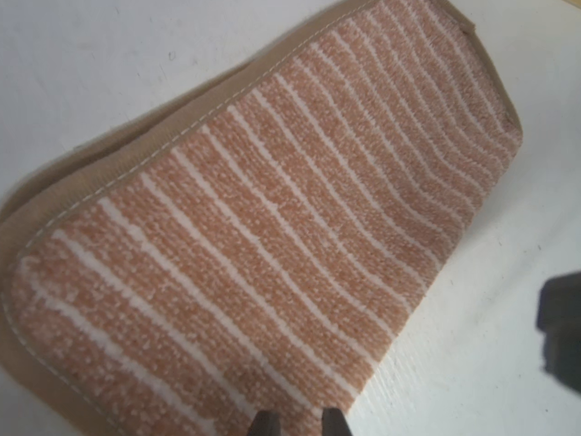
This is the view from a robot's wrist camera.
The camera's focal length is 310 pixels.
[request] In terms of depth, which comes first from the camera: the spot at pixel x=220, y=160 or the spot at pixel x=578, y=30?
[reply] The spot at pixel x=220, y=160
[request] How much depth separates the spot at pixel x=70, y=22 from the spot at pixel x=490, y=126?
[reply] 11.3 centimetres
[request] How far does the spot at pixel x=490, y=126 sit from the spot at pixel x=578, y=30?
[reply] 24.0 centimetres
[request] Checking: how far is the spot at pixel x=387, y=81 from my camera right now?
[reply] 17.3 centimetres
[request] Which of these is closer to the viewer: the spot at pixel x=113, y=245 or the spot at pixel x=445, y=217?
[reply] The spot at pixel x=113, y=245
